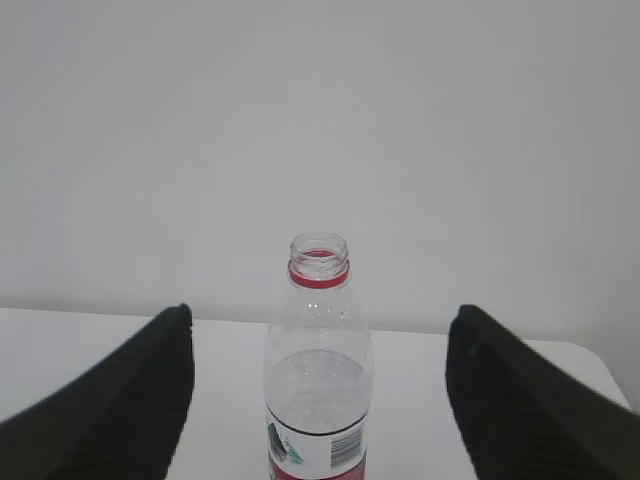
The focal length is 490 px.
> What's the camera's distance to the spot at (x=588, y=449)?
2.6 inches
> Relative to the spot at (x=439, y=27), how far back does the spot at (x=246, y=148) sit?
2.5 inches
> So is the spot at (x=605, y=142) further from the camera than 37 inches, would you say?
No
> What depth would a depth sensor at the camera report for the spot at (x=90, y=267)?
21.2 inches
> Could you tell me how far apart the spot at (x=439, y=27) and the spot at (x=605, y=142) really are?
6.9 inches
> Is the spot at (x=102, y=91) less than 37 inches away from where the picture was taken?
Yes
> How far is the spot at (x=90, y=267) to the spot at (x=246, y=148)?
9.1 inches
